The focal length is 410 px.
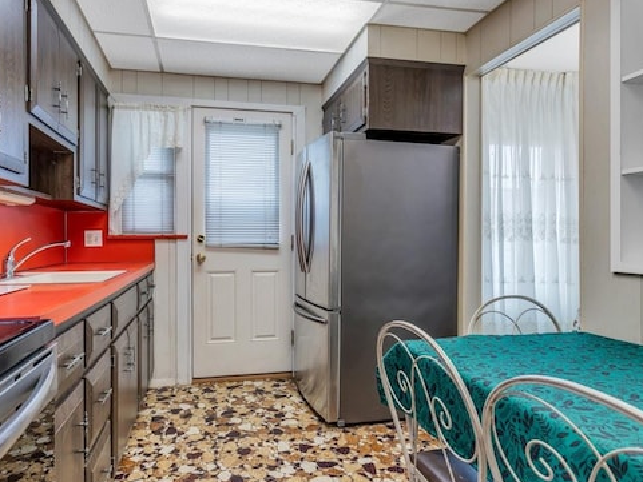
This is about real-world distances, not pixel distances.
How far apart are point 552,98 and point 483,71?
2.27 ft

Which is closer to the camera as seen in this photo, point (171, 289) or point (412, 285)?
point (412, 285)

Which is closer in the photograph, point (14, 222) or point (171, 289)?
point (14, 222)

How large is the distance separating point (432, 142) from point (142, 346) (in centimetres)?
220

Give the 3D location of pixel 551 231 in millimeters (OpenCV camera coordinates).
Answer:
(1463, -61, 2763)

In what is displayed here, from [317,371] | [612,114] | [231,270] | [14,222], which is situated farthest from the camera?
[231,270]

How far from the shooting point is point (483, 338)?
145cm

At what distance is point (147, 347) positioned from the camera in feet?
8.51

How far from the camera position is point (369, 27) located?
2.40 metres

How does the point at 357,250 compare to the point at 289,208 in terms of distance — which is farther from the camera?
the point at 289,208

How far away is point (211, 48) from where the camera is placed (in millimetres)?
2586

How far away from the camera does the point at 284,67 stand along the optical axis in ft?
9.56

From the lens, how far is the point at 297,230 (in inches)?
111

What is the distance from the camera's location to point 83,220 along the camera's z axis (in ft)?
9.08

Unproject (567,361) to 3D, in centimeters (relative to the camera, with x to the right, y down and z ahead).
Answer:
(69, 34, 122)

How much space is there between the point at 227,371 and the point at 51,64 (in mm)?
2326

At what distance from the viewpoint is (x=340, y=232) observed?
2.31m

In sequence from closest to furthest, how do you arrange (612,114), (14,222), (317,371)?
(612,114) < (14,222) < (317,371)

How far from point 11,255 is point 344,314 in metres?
1.68

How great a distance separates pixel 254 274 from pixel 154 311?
2.58 ft

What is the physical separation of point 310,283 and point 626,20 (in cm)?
190

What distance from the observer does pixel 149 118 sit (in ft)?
9.39

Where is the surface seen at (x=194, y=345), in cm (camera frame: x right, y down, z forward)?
(-97, 79, 303)
